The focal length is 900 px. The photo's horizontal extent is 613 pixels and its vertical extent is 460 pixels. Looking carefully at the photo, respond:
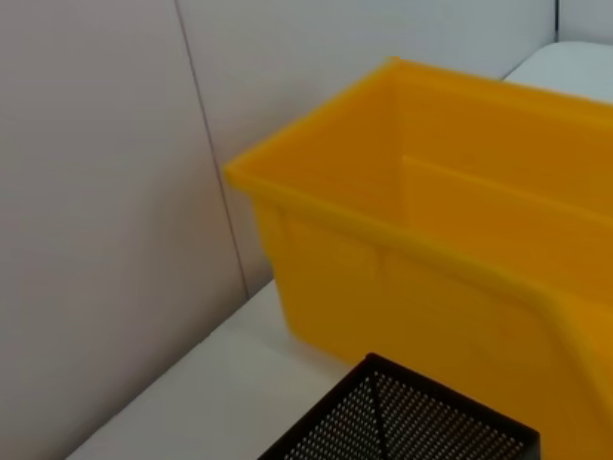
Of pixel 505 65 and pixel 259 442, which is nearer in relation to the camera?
pixel 259 442

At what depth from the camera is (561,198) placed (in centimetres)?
46.8

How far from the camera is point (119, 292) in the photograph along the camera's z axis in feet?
1.581

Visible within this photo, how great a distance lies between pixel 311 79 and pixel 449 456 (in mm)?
289

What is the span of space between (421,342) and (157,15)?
0.680ft

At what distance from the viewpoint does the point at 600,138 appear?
43.5cm

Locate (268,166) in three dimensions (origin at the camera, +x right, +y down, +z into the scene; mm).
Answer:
(-19, -32, 452)

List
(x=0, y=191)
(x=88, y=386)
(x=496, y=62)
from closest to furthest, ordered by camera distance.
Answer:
(x=0, y=191), (x=88, y=386), (x=496, y=62)

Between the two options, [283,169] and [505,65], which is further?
[505,65]

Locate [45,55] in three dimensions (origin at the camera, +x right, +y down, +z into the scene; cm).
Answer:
(-11.8, -7.9, 40.9)

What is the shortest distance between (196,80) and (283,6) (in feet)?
0.245

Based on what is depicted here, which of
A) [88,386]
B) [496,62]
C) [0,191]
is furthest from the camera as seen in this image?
[496,62]

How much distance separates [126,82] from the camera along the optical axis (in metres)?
0.448

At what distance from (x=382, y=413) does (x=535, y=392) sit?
7.2 cm

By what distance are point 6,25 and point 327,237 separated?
0.169 m

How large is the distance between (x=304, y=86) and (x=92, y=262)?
17.5 centimetres

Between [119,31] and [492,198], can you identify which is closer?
[119,31]

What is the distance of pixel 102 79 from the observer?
17.19 inches

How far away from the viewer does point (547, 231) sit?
48.4 centimetres

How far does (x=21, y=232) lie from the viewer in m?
0.425

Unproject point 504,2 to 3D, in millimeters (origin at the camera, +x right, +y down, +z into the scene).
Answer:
(153, -177, 704)

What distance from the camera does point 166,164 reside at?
483 millimetres

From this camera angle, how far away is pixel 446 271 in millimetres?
372
